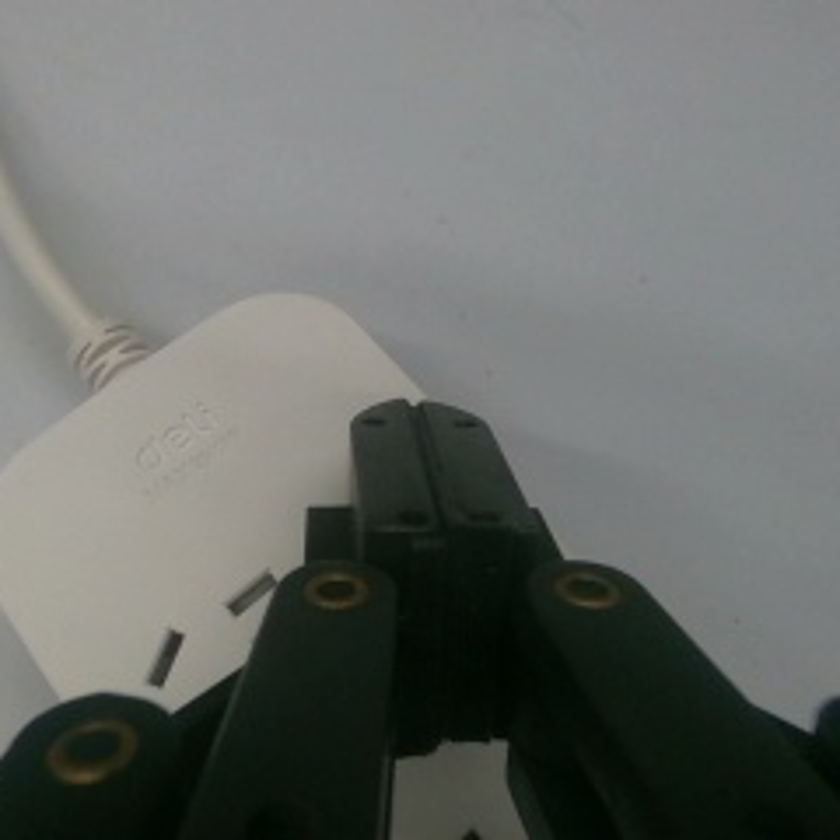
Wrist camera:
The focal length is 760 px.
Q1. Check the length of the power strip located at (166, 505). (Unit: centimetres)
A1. I make the power strip located at (166, 505) about 6.9 centimetres.

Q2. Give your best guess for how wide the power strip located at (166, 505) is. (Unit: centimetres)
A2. Somewhere near 3.9 centimetres.

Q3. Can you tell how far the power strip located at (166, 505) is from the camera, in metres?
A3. 0.113 metres, roughly.

